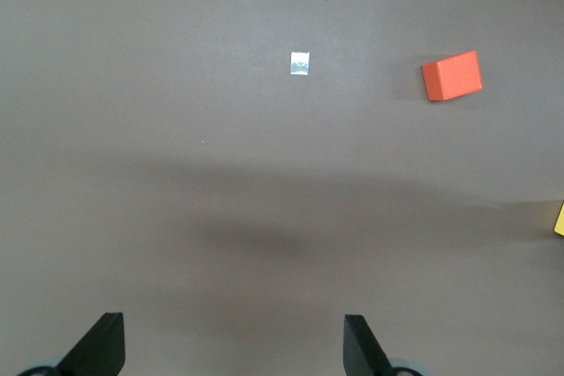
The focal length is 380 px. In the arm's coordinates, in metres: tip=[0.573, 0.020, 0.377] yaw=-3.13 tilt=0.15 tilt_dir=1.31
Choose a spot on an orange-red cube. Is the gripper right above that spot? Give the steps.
Orange-red cube: at (451, 76)
Where the gripper would land: (261, 162)
Gap right in the image ≈ 0.242 m
Gap up in the image ≈ 0.115 m
Image right, in the arm's axes = (cos(yaw), sin(yaw)) = (cos(-3.13), sin(-3.13)) = (-1.000, -0.012)
Image up, in the arm's axes = (-sin(yaw), cos(yaw)) = (0.012, -1.000)
Move = gap right × image right + gap up × image up = 0.242 × (-1.000, -0.012) + 0.115 × (0.012, -1.000) = (-0.241, -0.118) m
Goal = tip + move = (0.573, 0.020) + (-0.241, -0.118) = (0.332, -0.098) m
Length of the move = √((-0.241)² + (-0.118)²) = 0.268 m
Lined up (within 0.02 m)? 0.268 ≥ 0.02, so no
